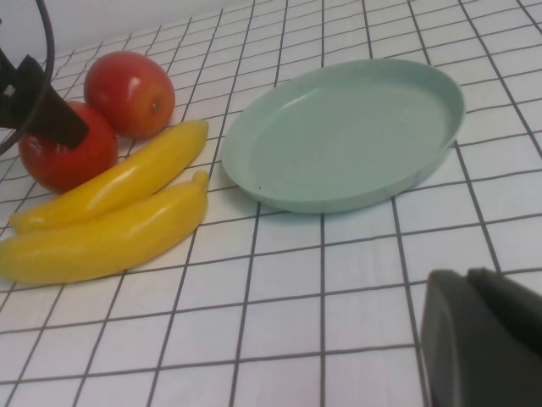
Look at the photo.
Along the viewing direction, how far away is the spot at pixel x=185, y=68 in metres? Roughly is fine. The distance between the lens and the spot at pixel x=185, y=68 is 0.61 m.
How far would I have to move to get from the spot at pixel x=74, y=63 to the spot at pixel x=494, y=164 in a straight line in metres? Roughly is fine. A straight line from the spot at pixel x=74, y=63 to the spot at pixel x=494, y=164 would be 0.60 m long.
The spot at pixel x=391, y=158 or the spot at pixel x=96, y=98: which one is farther away from the camera? Of the spot at pixel x=391, y=158 and the spot at pixel x=96, y=98, the more remote from the camera is the spot at pixel x=96, y=98.
Not the pixel distance, the real one: how far is the spot at pixel x=59, y=190 from the spot at pixel x=185, y=68 in metres? Roughly is fine. As the crow flies, the spot at pixel x=59, y=190 to the spot at pixel x=185, y=68 is 0.24 m.
Compute the depth of the spot at pixel x=74, y=63 in camera coordinates. Answer in metres. Roughly is fine. The photo places the spot at pixel x=74, y=63 at a depth of 0.73 m.
i need the depth for the spot at pixel x=494, y=164
Answer in metres. Roughly is fine. The spot at pixel x=494, y=164 lies at roughly 0.34 m from the camera.
Give me the depth of the spot at pixel x=59, y=190. Answer in metres. Roughly is fine. Along the camera's viewing axis, the spot at pixel x=59, y=190 is 0.44 m out.
distance camera the spot at pixel x=380, y=107
Answer in metres. Roughly is fine. From where the picture was taken, the spot at pixel x=380, y=107 is about 0.42 m away.
